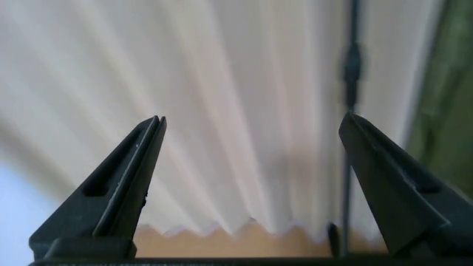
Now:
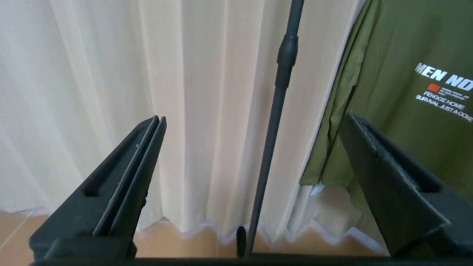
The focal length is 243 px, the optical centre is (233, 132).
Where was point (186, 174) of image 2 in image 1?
[263, 185]
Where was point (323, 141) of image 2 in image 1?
[418, 134]
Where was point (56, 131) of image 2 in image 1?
hidden
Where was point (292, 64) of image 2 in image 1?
[356, 78]
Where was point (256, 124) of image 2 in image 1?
[327, 127]
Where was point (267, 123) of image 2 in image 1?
[340, 122]
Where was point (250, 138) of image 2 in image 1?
[323, 142]
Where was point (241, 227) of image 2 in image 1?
[331, 223]
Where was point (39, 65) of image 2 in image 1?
[117, 116]
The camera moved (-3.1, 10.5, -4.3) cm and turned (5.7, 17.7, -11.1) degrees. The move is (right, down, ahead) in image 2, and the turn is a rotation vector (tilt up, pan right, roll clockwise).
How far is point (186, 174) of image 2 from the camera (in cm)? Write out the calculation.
In image 1: (263, 185)
Lens distortion: small
Without the rotation = (263, 185) rotated by (-5.7, -17.7, 11.1) degrees = (174, 210)
Disparity in y = 210 - 174 = 36 px
Pixels from centre = 210 - 132 = 78 px
Depth = (focal length · move down - pixels from centre · move ahead) / disparity = (243 · 10.5 - 78 · (-4.3)) / 36 = (2551.5 - (-335.4)) / 36 = 2886.9 / 36 = 80.2 cm
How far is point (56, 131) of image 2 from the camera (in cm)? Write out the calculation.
In image 1: hidden, so can't triangulate
Estimated depth ≈ 72.2 cm
